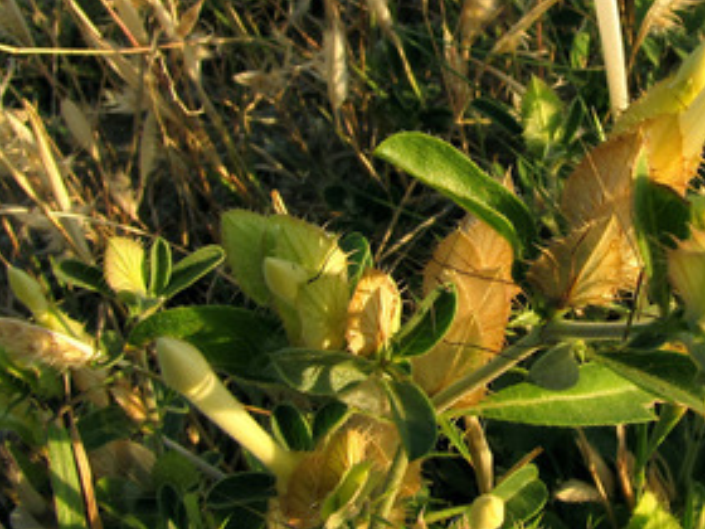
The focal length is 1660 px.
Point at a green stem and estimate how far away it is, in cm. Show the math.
Pixel: (530, 348)
Edges: (434, 396), (640, 321)
Apparent size = sqrt((640 - 434)^2 + (396 - 321)^2) = 219 px
Actual size: about 3.4 cm
Distance from the camera = focal length * actual size / apparent size = 1660 * 3.4 / 219 = 25.8 cm
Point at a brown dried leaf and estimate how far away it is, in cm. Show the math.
Pixel: (477, 303)
Edges: (439, 391), (487, 225)
Apparent size = sqrt((487 - 439)^2 + (391 - 225)^2) = 173 px
Actual size: about 2.8 cm
Distance from the camera = focal length * actual size / apparent size = 1660 * 2.8 / 173 = 26.9 cm
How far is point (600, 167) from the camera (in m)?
0.255
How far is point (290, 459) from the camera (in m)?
0.275
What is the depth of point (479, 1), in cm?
39.7
